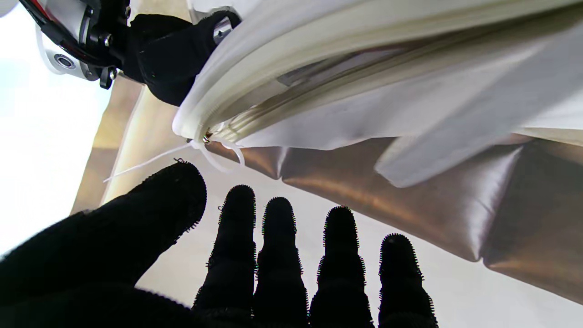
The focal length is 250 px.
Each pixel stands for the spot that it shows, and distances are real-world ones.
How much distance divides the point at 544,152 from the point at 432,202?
6.91 inches

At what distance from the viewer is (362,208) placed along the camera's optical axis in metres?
0.48

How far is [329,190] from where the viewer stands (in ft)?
1.70

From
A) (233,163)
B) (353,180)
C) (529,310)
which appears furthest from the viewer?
(233,163)

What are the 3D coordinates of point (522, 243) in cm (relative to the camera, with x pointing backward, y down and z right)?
(-36.2, 10.4, 35.2)

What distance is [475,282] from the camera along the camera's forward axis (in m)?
0.38

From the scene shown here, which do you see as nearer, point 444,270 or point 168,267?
point 444,270

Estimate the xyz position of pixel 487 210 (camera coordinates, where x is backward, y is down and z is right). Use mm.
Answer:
(-392, 60, 322)

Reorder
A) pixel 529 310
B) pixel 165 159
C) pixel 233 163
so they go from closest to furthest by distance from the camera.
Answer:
1. pixel 529 310
2. pixel 233 163
3. pixel 165 159

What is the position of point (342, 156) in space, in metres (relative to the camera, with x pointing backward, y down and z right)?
(-0.525, -0.035, 0.122)

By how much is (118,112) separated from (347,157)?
838 millimetres

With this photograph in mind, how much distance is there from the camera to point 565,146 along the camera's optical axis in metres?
0.37

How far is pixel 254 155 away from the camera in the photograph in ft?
2.06

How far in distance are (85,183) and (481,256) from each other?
1.17 m

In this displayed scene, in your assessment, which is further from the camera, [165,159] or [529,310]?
[165,159]

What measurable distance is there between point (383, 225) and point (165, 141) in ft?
2.47

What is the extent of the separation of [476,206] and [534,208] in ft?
0.24

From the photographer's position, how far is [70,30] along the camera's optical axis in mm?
166

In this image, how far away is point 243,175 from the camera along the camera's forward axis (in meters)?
0.63

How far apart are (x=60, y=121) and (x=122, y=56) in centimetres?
90.8

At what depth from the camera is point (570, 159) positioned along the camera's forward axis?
361 millimetres

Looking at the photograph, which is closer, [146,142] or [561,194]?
[561,194]

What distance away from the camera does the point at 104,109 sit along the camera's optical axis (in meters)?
0.89
